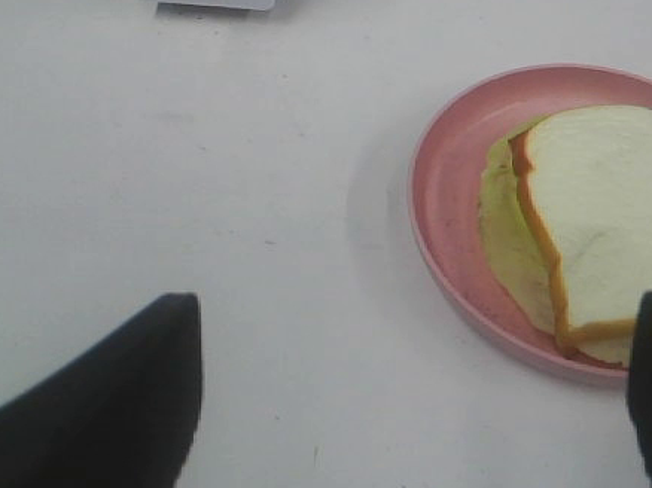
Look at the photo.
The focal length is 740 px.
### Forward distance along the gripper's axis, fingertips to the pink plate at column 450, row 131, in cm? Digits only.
32.5

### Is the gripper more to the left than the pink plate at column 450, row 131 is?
yes

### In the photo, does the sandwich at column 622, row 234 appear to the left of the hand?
no

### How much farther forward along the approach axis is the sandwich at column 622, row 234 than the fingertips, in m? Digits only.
0.226

